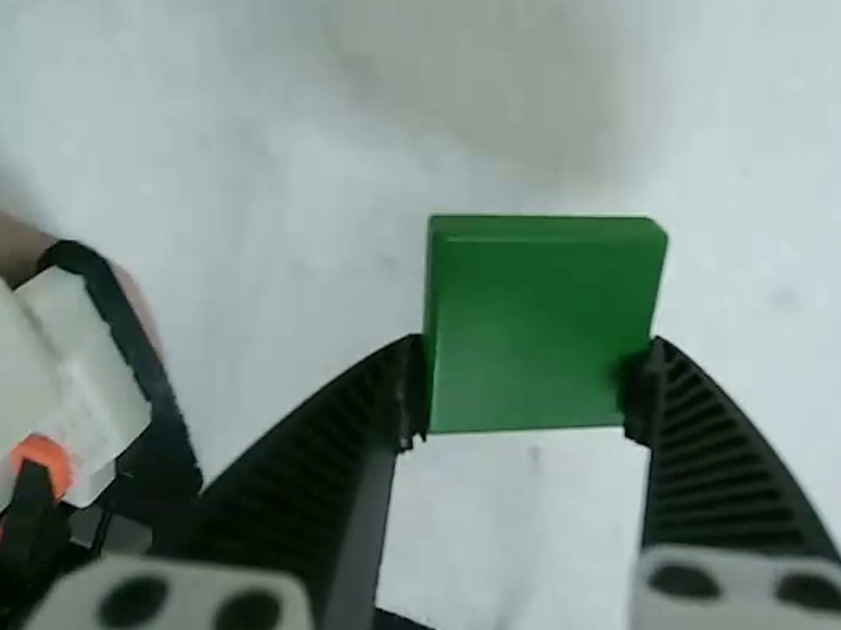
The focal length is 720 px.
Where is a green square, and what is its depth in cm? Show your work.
Location: (544, 322)
Opposite edges: (424, 324), (651, 324)
Apparent span = 651 − 424 = 227 px
True span ≈ 3.9 cm
Distance = focal length × true span / apparent span = 720 × 3.9 / 227 = 12.4 cm
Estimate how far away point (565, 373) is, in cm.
12.7
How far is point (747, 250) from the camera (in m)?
0.152
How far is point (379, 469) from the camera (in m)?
0.104
